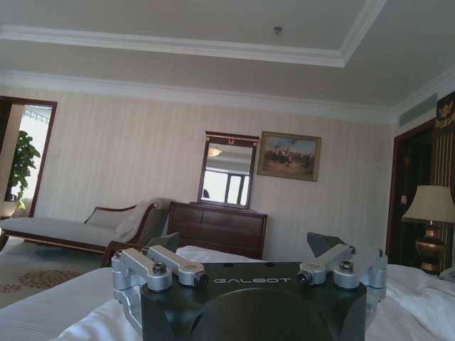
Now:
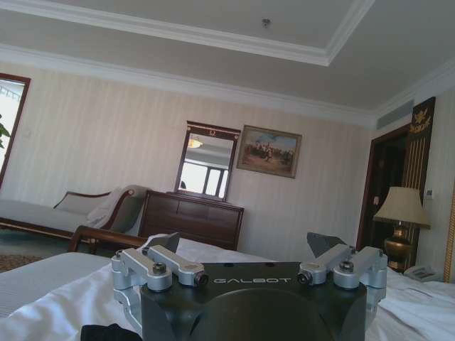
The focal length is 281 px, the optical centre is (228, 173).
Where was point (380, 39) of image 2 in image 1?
[396, 36]
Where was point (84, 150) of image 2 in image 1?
[110, 166]
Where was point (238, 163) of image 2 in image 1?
[258, 169]
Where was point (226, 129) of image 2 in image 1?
[244, 137]
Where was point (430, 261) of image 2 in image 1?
out of view
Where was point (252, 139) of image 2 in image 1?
[270, 145]
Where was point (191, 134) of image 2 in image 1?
[210, 144]
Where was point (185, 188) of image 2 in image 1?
[208, 197]
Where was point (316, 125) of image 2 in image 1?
[335, 126]
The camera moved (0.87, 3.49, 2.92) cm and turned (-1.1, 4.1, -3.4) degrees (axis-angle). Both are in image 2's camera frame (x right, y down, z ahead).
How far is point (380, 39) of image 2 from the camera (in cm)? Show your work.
Match in image 1: (396, 36)
Lens distortion: small
Corrected for the turn = (396, 36) rotated by (1.1, -4.1, 3.4) degrees = (379, 44)
Disparity in y = 44 - 39 = 5 px, too small to triangulate
Depth ~ 235.4 cm
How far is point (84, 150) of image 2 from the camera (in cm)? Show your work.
Match in image 1: (110, 166)
Lens distortion: small
Corrected for the turn = (110, 166) rotated by (1.1, -4.1, 3.4) degrees = (86, 152)
Disparity in x = 86 - 84 = 2 px, too small to triangulate
Depth ~ 378.2 cm
